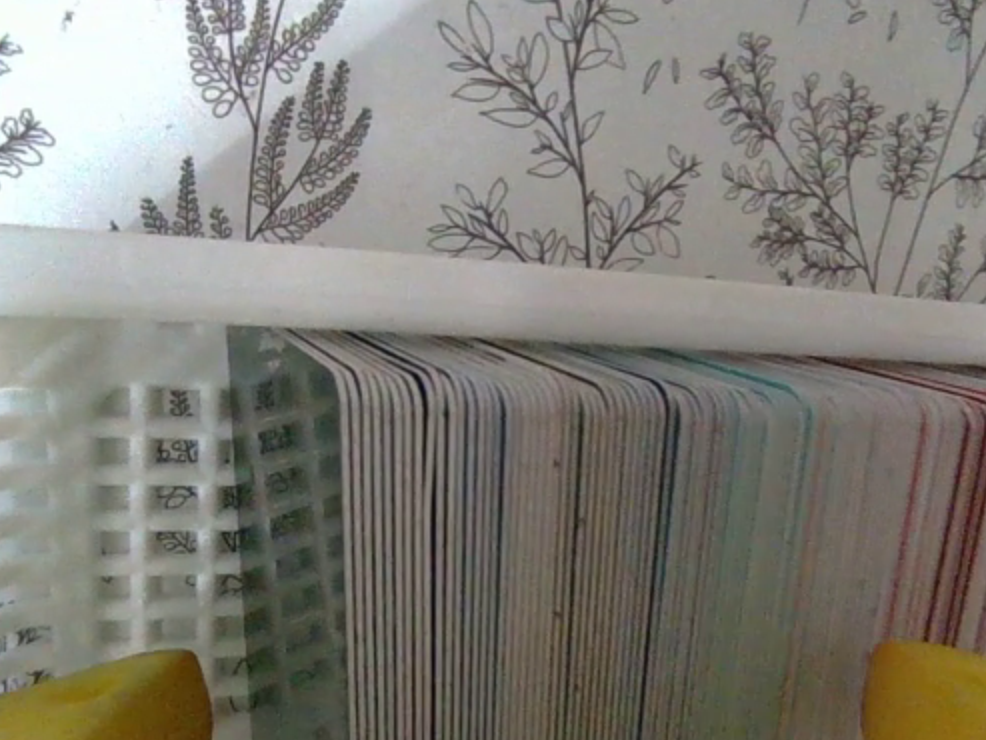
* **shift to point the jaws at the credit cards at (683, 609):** 1.5 cm right, 1.5 cm up
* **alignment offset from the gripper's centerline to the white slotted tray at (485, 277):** 0.6 cm left, 4.7 cm up
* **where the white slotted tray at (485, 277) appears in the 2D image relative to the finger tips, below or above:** above
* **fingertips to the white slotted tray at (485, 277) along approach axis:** 1.2 cm
